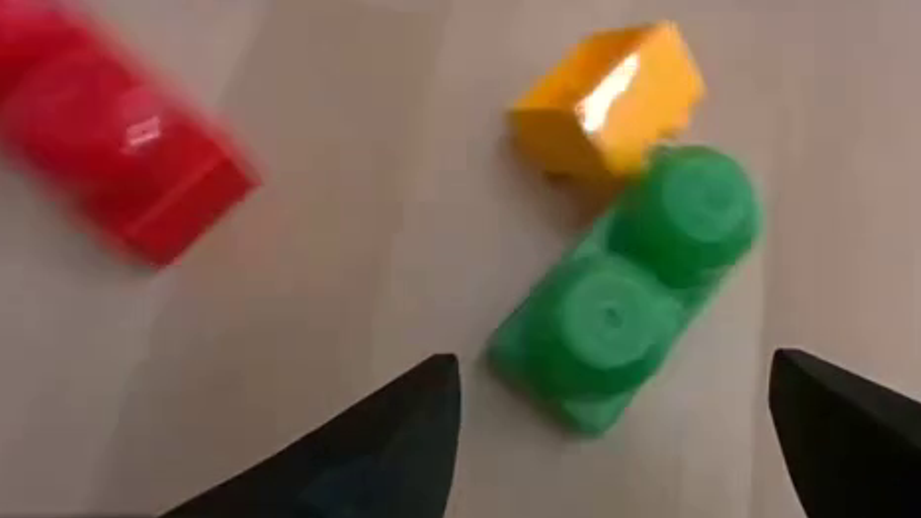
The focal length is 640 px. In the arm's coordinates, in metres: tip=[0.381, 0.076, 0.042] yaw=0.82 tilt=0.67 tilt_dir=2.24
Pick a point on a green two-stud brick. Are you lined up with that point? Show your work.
Green two-stud brick: pixel (619, 291)
Spot straight below the gripper: (603, 387)
Gap right in the picture ≈ 0.002 m
Gap up in the picture ≈ 0.017 m
Picture right, in the arm's axes = (cos(yaw), sin(yaw)) = (cos(0.82), sin(0.82)) = (0.682, 0.731)
Picture up, in the arm's axes = (-sin(yaw), cos(yaw)) = (-0.731, 0.682)
Move = gap right × picture right + gap up × picture up = 0.002 × (0.682, 0.731) + 0.017 × (-0.731, 0.682) = (-0.011, 0.013) m
New position = tip + move = (0.381, 0.076) + (-0.011, 0.013) = (0.370, 0.089) m
Distance to move = √((-0.011)² + 0.013²) = 0.017 m
Lined up (within 0.02 m)? 0.017 < 0.02, so yes
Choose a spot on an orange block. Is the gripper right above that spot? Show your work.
Orange block: pixel (605, 99)
Spot straight below the gripper: (603, 387)
Gap right in the picture ≈ 0.001 m
Gap up in the picture ≈ 0.059 m
Picture right, in the arm's axes = (cos(yaw), sin(yaw)) = (cos(0.82), sin(0.82)) = (0.682, 0.731)
Picture up, in the arm's axes = (-sin(yaw), cos(yaw)) = (-0.731, 0.682)
Move = gap right × picture right + gap up × picture up = 0.001 × (0.682, 0.731) + 0.059 × (-0.731, 0.682) = (-0.042, 0.041) m
New position = tip + move = (0.381, 0.076) + (-0.042, 0.041) = (0.339, 0.117) m
Distance to move = √((-0.042)² + 0.041²) = 0.059 m
Lined up (within 0.02 m)? 0.059 ≥ 0.02, so no
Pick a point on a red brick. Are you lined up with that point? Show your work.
Red brick: pixel (87, 115)
Spot straight below the gripper: (603, 387)
Gap right in the picture ≈ -0.095 m
Gap up in the picture ≈ 0.045 m
Picture right, in the arm's axes = (cos(yaw), sin(yaw)) = (cos(0.82), sin(0.82)) = (0.682, 0.731)
Picture up, in the arm's axes = (-sin(yaw), cos(yaw)) = (-0.731, 0.682)
Move = gap right × picture right + gap up × picture up = -0.095 × (0.682, 0.731) + 0.045 × (-0.731, 0.682) = (-0.098, -0.039) m
New position = tip + move = (0.381, 0.076) + (-0.098, -0.039) = (0.283, 0.037) m
Distance to move = √((-0.098)² + (-0.039)²) = 0.105 m
Lined up (within 0.02 m)? 0.105 ≥ 0.02, so no
